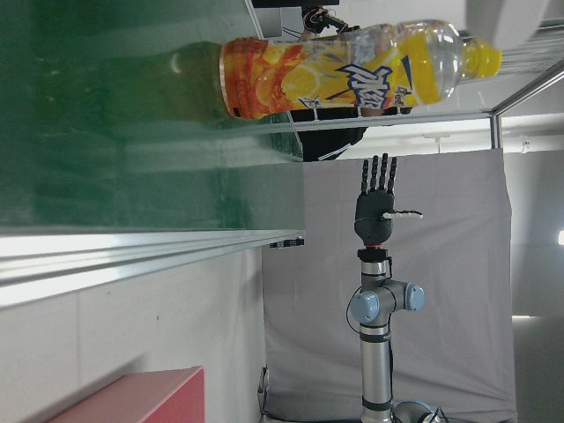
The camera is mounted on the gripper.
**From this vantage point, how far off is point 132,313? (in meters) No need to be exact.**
0.58 meters.

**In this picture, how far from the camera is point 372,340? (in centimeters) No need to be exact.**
Close to 108 centimeters.

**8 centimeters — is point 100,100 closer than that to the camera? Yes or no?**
No

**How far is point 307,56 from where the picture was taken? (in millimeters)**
It's about 332 millimeters away.

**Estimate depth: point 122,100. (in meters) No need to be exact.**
It's about 0.17 meters away.

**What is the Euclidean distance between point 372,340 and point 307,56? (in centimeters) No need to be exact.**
My estimate is 91 centimeters.

